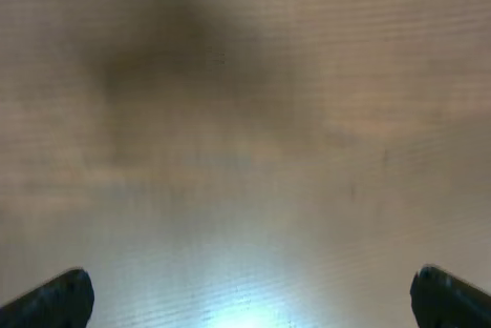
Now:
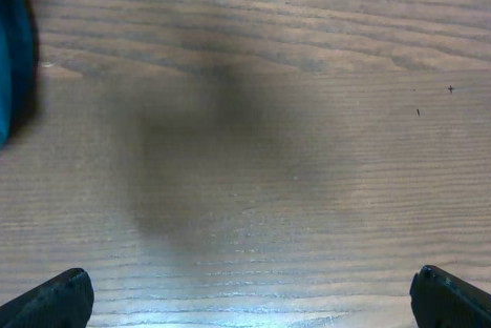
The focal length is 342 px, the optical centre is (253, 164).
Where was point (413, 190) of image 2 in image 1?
[352, 273]
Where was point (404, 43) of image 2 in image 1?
[333, 114]
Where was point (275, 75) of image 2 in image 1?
[196, 178]
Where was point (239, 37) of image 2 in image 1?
[151, 141]
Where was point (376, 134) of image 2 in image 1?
[310, 222]
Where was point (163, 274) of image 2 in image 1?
out of view
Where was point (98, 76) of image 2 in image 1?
out of view
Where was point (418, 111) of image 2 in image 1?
[352, 189]
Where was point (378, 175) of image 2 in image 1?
[315, 265]
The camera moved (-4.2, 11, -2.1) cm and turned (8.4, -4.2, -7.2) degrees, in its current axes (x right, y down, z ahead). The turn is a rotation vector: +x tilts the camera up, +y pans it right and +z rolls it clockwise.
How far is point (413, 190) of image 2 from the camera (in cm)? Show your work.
Match in image 1: (352, 273)
Lens distortion: small
Corrected for the turn = (352, 273) rotated by (-8.4, 4.2, 7.2) degrees = (368, 349)
Parallax in y = 349 - 190 = 159 px
Pixels from centre = 349 - 164 = 185 px
Depth = (focal length * move down - pixels from centre * move ahead) / parallax = (342 * 11 - 185 * (-2.1)) / 159 = (3762 - (-388.5)) / 159 = 4150.5 / 159 = 26.1 cm
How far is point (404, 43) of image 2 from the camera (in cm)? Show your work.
Match in image 1: (333, 114)
Lens distortion: small
Corrected for the turn = (333, 114) rotated by (-8.4, 4.2, 7.2) degrees = (362, 176)
Parallax in y = 176 - 43 = 133 px
Pixels from centre = 176 - 164 = 12 px
Depth = (focal length * move down - pixels from centre * move ahead) / parallax = (342 * 11 - 12 * (-2.1)) / 133 = (3762 - (-25.2)) / 133 = 3787.2 / 133 = 28.5 cm
